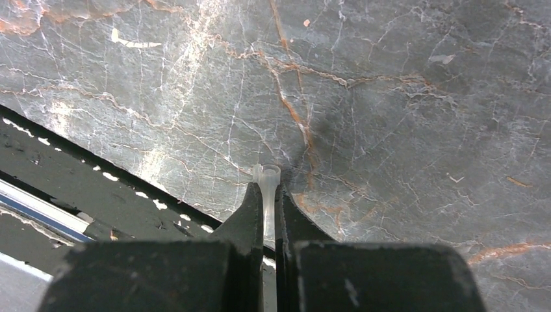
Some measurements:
**Check: pixel (x=314, y=205) nearer than 89 mm to camera?**
no

**How far back from the lens is pixel (x=56, y=231)?**
190 mm

**Give me the depth of pixel (x=88, y=188).**
172 mm

**For my depth test, please say which of pixel (x=200, y=118) and pixel (x=415, y=64) is the farther object.**
pixel (x=200, y=118)

